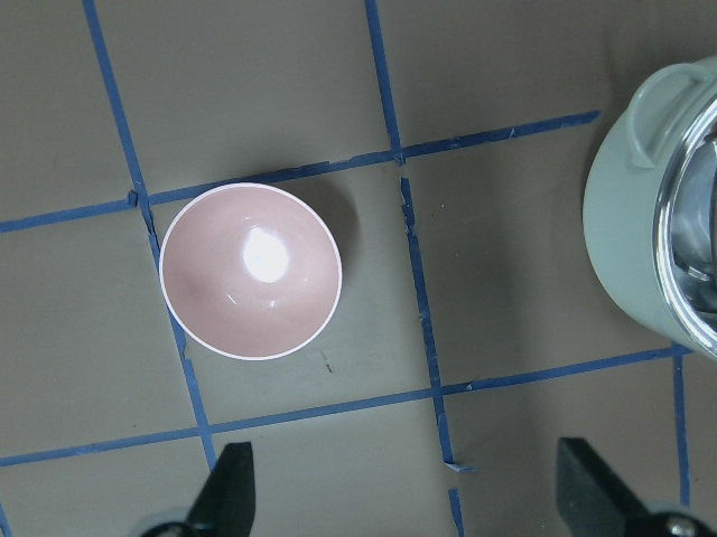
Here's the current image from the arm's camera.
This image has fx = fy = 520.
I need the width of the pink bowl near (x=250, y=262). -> 14.7 centimetres wide.
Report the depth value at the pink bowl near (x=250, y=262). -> 48.2 centimetres or so.
